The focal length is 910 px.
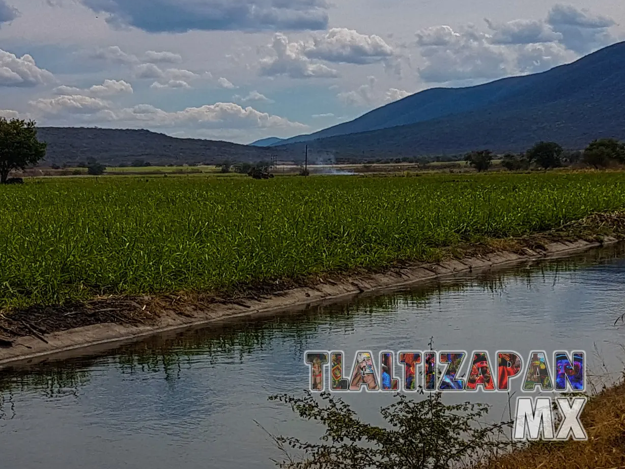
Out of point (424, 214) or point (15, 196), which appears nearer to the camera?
point (424, 214)

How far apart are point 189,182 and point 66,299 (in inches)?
1604

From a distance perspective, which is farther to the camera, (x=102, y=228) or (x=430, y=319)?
(x=102, y=228)

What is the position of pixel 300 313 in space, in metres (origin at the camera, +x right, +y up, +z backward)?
(-0.21, -1.31, -15.04)

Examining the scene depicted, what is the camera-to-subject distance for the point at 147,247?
16084 mm

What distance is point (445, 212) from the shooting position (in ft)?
79.1

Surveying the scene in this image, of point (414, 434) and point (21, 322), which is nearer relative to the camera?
point (414, 434)

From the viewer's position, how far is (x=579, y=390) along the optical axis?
8.61 m

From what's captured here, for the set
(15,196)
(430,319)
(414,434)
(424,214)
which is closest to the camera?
(414,434)

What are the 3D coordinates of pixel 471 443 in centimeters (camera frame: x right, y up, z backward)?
(127, -167, -727)

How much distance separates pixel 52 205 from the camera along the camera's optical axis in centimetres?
2760

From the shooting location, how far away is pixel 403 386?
32.9ft

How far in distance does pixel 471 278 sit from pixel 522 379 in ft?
30.4

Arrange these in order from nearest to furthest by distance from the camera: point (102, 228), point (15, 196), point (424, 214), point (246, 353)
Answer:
point (246, 353), point (102, 228), point (424, 214), point (15, 196)

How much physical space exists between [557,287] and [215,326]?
7.39 metres

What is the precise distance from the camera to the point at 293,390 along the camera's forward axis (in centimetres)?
1036

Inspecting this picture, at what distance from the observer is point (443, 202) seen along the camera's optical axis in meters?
27.5

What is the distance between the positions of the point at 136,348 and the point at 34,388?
2040 millimetres

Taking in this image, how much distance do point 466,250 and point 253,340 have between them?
9633 millimetres

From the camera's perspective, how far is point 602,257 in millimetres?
23008

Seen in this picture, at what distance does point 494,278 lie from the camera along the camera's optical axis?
761 inches

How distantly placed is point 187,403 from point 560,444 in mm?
4336

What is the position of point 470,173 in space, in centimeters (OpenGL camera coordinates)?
(1321, 510, -7625)
